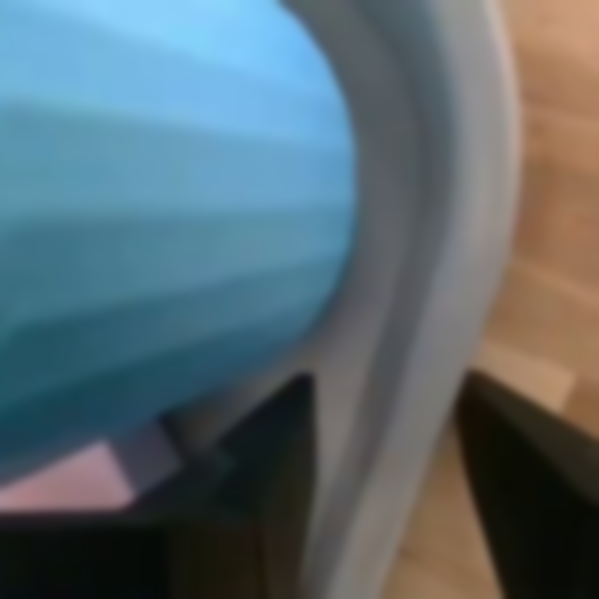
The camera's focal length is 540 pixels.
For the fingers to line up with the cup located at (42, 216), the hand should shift 43 millimetres to the left.
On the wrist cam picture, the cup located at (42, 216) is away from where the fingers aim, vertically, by 43 millimetres up.
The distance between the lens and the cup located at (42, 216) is 60 millimetres.
